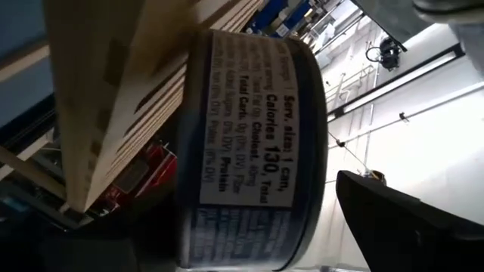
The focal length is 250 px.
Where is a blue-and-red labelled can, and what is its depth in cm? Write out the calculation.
Location: (252, 133)
Endpoints: (178, 148), (326, 155)
Apparent size = sqrt((326 - 178)**2 + (155 - 148)**2) = 148 px
Physical size ~ 4.4 cm
Distance = focal length * physical size / apparent size = 250 * 4.4 / 148 = 7.4 cm
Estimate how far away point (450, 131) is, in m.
2.772
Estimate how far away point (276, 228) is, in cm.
7.6
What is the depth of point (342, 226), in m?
3.099
